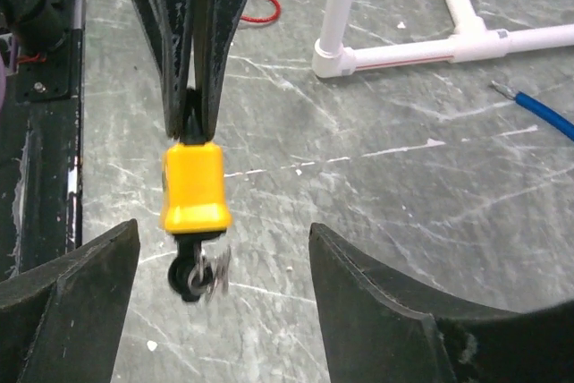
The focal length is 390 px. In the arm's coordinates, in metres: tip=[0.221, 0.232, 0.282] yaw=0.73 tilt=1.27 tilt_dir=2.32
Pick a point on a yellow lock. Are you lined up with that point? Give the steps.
Yellow lock: at (194, 211)
Where the gripper would land if lowered straight down: (223, 235)
Gap right in the picture ≈ -0.011 m
Gap up in the picture ≈ 0.009 m
Picture right, in the arm's axes = (cos(yaw), sin(yaw)) = (cos(0.73), sin(0.73)) = (0.745, 0.667)
Picture up, in the arm's axes = (-sin(yaw), cos(yaw)) = (-0.667, 0.745)
Move = gap right × picture right + gap up × picture up = -0.011 × (0.745, 0.667) + 0.009 × (-0.667, 0.745) = (-0.014, -0.001) m
Goal = tip + move = (0.221, 0.232) + (-0.014, -0.001) = (0.207, 0.231) m
Length of the move = √((-0.014)² + (-0.001)²) = 0.014 m
Lined up (within 0.02 m)? 0.014 < 0.02, so yes
